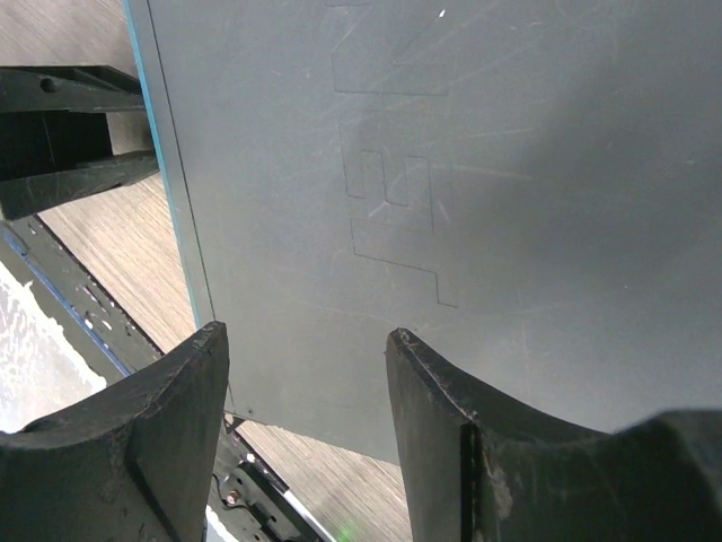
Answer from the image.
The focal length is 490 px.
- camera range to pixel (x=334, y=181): 21.4 cm.
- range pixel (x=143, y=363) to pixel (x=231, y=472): 12.7 cm.
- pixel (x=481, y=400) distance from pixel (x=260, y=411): 22.6 cm.
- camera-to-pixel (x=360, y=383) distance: 24.2 cm.
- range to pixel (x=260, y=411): 29.0 cm.
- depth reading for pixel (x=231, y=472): 38.7 cm.
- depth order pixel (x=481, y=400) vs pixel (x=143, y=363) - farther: Pixel (x=143, y=363).
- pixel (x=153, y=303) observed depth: 38.6 cm.
